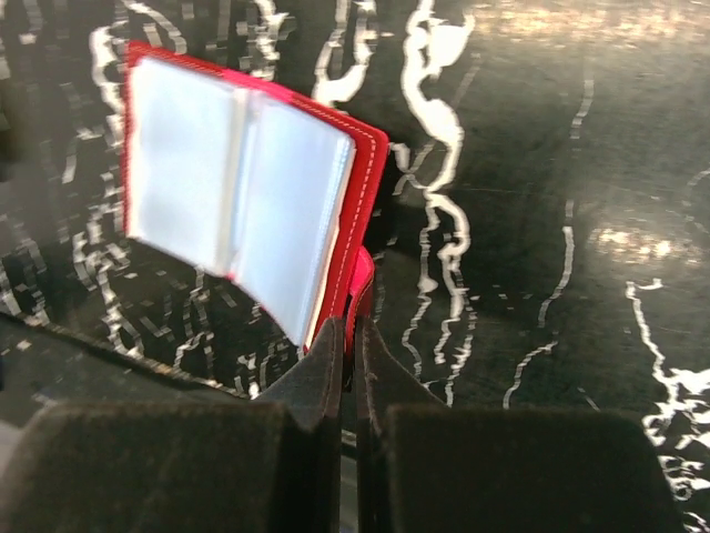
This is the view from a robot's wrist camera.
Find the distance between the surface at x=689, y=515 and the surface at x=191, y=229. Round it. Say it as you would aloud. twenty-seven centimetres
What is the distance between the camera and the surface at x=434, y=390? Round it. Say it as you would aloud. twenty-two centimetres
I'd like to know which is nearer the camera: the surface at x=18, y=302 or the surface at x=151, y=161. the surface at x=151, y=161
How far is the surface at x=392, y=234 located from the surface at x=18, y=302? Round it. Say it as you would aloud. thirty-two centimetres
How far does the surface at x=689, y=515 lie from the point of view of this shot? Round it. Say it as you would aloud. nineteen centimetres
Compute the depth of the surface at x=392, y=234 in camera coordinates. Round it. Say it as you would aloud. twenty centimetres
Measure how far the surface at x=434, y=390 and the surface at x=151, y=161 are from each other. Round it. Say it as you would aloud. eighteen centimetres
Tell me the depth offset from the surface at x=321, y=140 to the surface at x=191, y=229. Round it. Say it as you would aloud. five centimetres
